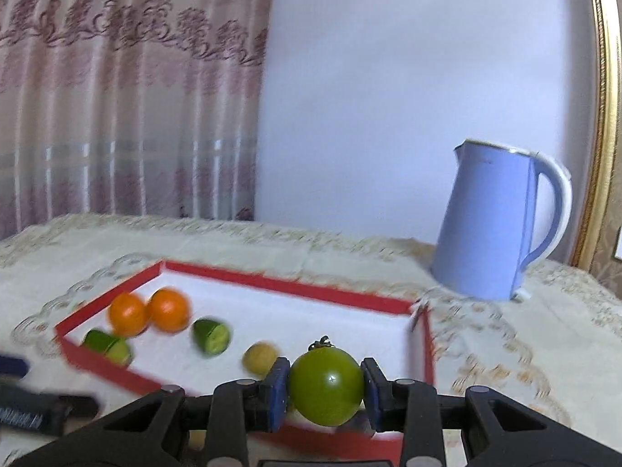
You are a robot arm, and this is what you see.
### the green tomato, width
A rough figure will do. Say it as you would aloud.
Thirty millimetres

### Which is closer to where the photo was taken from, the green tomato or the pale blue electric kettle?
The green tomato

